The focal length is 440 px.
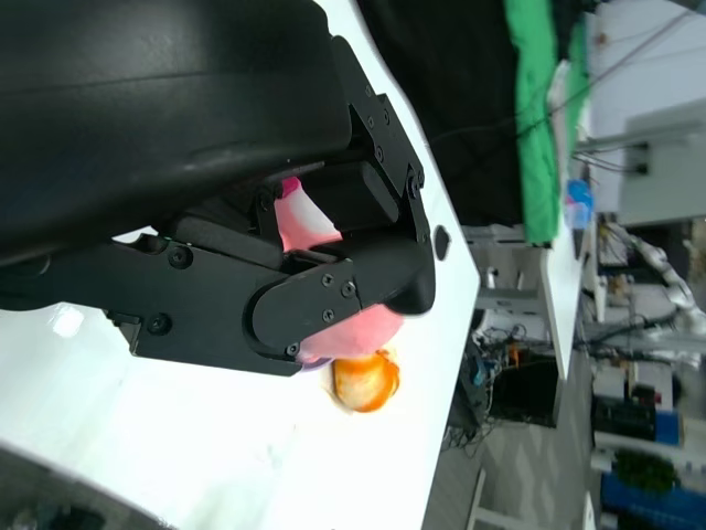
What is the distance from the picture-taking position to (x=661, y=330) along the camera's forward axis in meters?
2.560

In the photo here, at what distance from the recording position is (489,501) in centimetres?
299.4

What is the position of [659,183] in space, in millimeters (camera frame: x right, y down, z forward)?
(942, -255, 1360)

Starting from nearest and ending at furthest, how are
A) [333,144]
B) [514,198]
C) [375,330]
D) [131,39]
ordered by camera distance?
[131,39]
[333,144]
[375,330]
[514,198]

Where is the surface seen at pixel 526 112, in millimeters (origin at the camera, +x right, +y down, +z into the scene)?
(342, -312, 887)

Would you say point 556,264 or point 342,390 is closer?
point 342,390

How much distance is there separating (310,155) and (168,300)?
0.039 meters

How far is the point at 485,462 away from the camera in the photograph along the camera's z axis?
294.8 cm

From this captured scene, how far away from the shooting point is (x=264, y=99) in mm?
75

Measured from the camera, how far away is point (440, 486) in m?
2.447

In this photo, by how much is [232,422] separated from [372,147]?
11.84 inches

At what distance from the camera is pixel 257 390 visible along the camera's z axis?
1.239ft

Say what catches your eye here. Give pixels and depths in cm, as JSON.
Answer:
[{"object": "orange toy", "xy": [364, 381], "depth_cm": 45.5}]

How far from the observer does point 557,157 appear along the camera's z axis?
1090 mm

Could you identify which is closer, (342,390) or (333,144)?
(333,144)

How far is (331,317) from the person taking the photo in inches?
4.31

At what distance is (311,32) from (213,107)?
3.1cm

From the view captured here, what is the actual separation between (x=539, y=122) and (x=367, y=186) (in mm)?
945
